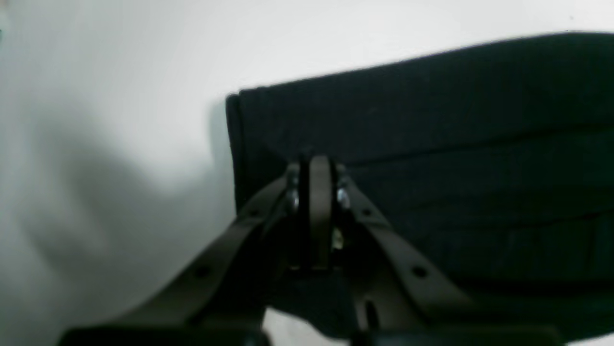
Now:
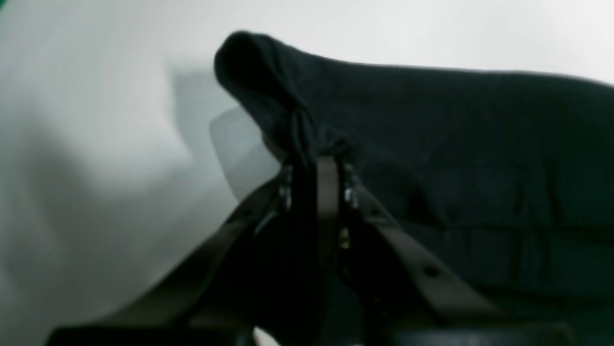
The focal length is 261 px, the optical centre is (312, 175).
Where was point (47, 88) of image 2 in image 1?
[59, 110]
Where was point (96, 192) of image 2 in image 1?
[122, 197]
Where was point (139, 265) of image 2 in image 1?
[172, 254]
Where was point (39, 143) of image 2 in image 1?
[66, 162]
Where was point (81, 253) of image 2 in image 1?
[124, 251]
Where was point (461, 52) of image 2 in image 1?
out of view
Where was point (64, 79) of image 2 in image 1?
[70, 99]
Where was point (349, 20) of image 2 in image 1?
out of view
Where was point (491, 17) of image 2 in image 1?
out of view
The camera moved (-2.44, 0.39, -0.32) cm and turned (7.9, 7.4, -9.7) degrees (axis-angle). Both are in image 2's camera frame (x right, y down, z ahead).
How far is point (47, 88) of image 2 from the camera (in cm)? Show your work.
In image 1: (59, 110)
Lens distortion: small
With the camera's turn undone = (59, 110) rotated by (-7.9, -7.4, 9.7) degrees = (10, 92)
Shift in x = 10 - 47 = -37 px
Pixels from centre = 10 - 312 = -302 px
Depth = (focal length * move right - pixels from centre * move ahead) / shift = (261 * (-2.44) - (-302) * (-0.32)) / (-37) = (-636.84 - 96.64) / (-37) = -733.48 / (-37) = 19.8 cm
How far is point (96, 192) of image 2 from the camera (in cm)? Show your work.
In image 1: (122, 197)
Lens distortion: small
With the camera's turn undone = (122, 197) rotated by (-7.9, -7.4, 9.7) degrees = (57, 198)
Shift in x = 57 - 96 = -39 px
Pixels from centre = 57 - 312 = -255 px
Depth = (focal length * move right - pixels from centre * move ahead) / shift = (261 * (-2.44) - (-255) * (-0.32)) / (-39) = (-636.84 - 81.6) / (-39) = -718.44 / (-39) = 18.4 cm
